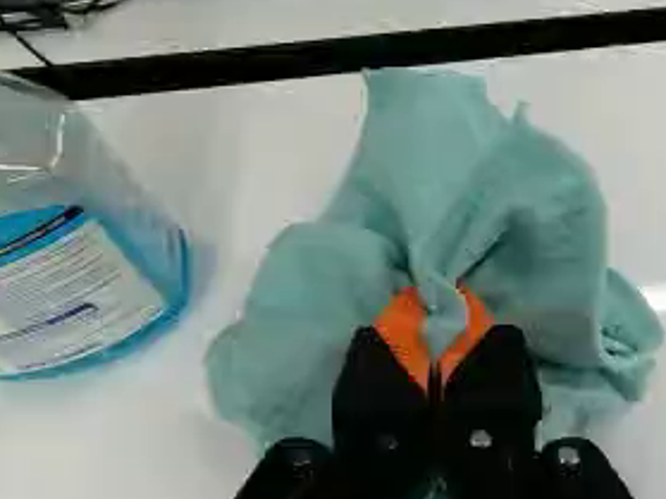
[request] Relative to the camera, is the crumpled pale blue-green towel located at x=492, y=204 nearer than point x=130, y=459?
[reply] Yes
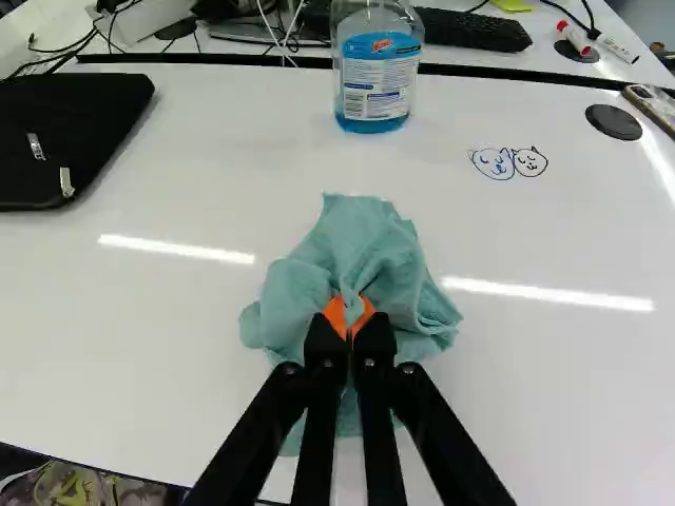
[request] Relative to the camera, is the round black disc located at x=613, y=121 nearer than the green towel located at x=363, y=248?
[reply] No
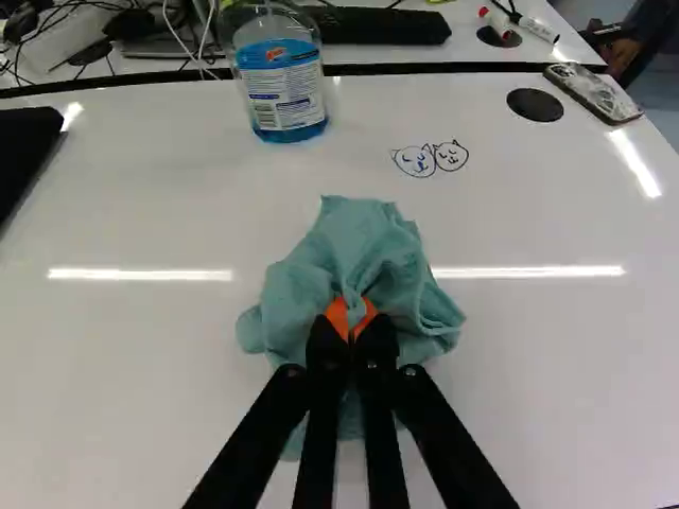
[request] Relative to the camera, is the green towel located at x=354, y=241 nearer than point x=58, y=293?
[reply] Yes
